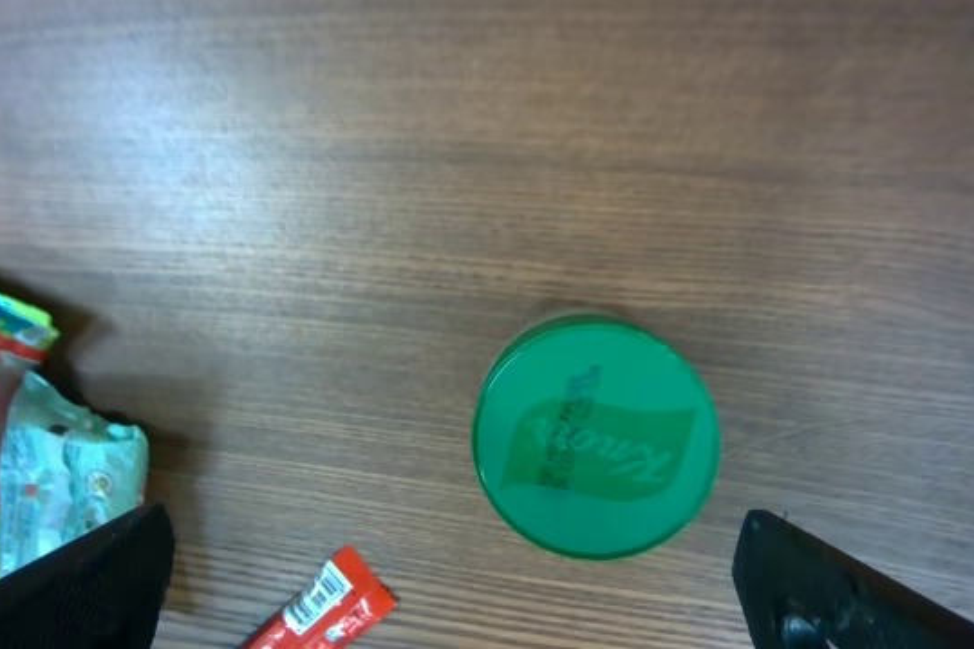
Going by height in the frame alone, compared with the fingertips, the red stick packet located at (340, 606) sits lower.
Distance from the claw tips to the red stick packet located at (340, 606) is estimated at 0.194 meters.
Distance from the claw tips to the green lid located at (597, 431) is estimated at 0.071 meters.
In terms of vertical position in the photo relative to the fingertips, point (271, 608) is further down.
